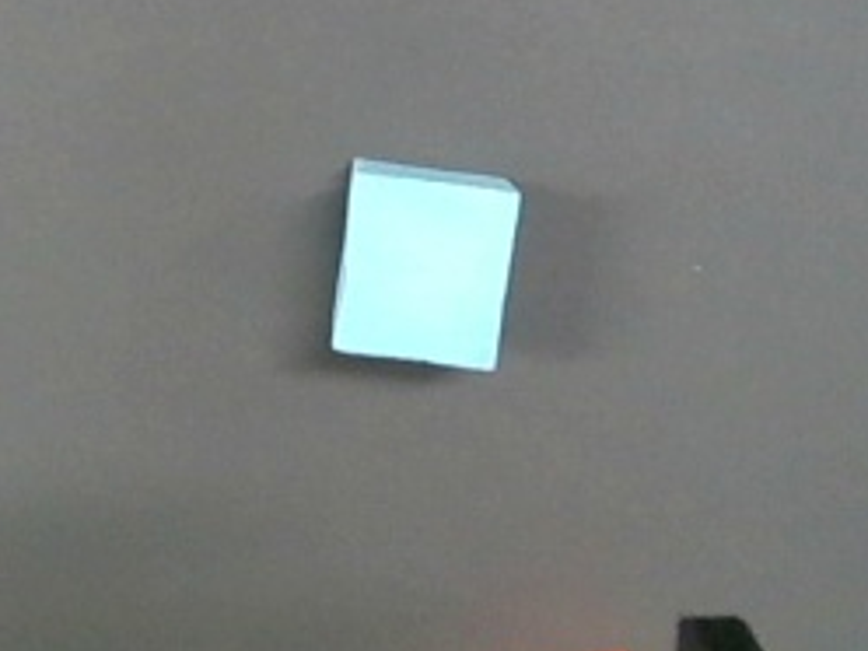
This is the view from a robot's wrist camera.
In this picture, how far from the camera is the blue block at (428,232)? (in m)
0.488
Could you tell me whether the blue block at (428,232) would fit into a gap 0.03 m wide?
No
